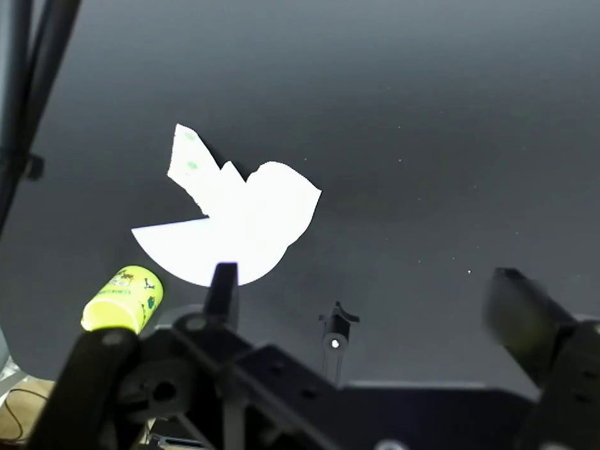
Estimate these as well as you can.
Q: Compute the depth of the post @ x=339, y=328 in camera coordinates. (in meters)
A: 0.460
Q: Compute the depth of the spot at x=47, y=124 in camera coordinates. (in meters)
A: 0.651
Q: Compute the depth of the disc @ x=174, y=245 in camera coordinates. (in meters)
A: 0.714
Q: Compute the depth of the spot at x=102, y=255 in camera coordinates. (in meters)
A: 0.744
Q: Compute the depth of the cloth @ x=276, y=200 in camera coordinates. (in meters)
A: 0.653
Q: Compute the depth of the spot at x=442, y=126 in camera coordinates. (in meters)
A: 0.581
